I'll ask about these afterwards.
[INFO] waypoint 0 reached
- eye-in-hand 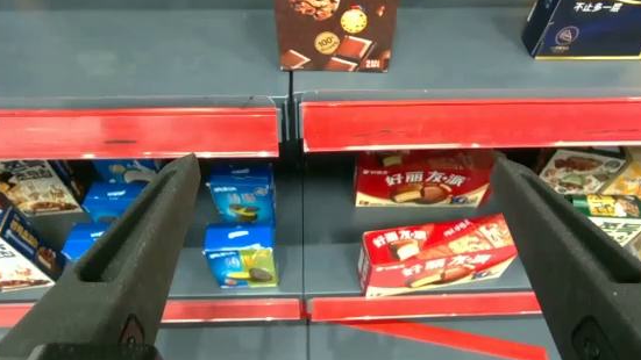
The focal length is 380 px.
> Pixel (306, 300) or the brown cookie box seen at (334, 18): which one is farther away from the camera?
Pixel (306, 300)
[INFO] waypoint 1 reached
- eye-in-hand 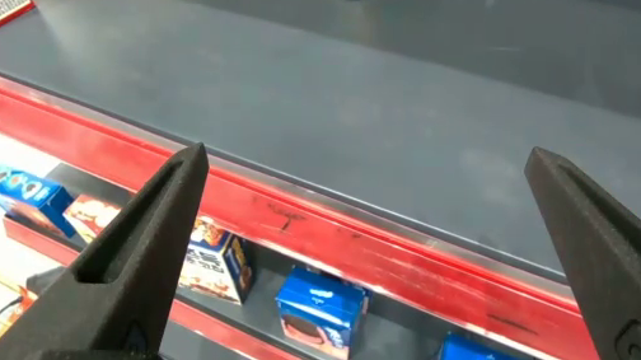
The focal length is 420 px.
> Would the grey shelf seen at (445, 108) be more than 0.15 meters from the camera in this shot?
Yes
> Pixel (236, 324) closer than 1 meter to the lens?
Yes
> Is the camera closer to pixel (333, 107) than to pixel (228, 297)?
Yes
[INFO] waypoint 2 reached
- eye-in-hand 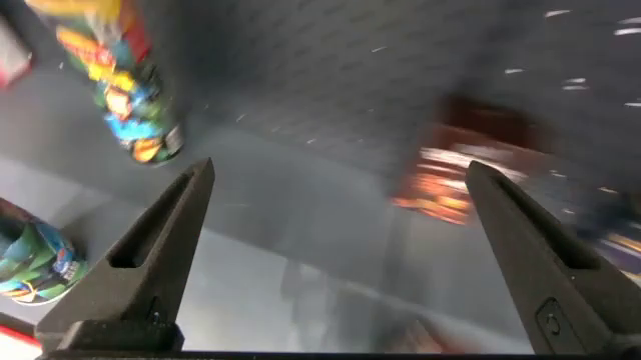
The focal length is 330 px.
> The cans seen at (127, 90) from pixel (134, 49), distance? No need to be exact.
About 0.04 meters
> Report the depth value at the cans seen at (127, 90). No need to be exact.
About 0.32 meters
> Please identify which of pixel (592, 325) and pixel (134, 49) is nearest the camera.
Pixel (592, 325)
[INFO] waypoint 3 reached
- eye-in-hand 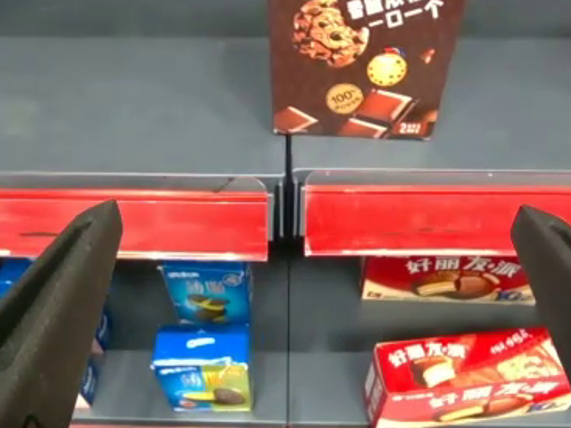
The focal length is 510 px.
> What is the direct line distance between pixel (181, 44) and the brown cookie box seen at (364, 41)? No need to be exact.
About 0.16 meters
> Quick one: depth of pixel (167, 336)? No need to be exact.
About 0.50 meters
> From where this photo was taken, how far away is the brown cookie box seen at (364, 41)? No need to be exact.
About 0.26 meters
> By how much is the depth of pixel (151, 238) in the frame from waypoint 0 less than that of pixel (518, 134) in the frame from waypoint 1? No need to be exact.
0.18 meters
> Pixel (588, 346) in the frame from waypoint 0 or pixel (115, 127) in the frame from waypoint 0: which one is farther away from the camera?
Pixel (115, 127) in the frame from waypoint 0
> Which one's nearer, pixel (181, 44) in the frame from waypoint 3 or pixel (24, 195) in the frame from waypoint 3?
Pixel (24, 195) in the frame from waypoint 3
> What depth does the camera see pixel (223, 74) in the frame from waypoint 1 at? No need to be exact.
About 0.30 meters
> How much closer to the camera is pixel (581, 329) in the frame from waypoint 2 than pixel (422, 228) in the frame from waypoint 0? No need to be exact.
0.49 meters
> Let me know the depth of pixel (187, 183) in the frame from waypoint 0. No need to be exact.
About 0.11 meters
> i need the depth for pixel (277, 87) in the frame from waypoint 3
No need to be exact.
About 0.28 meters
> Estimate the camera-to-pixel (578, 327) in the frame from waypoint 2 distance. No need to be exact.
About 0.07 meters
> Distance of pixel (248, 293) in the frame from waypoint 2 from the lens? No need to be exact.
About 0.35 meters
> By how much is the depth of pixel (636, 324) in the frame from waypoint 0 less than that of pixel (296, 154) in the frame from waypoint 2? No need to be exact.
0.39 meters
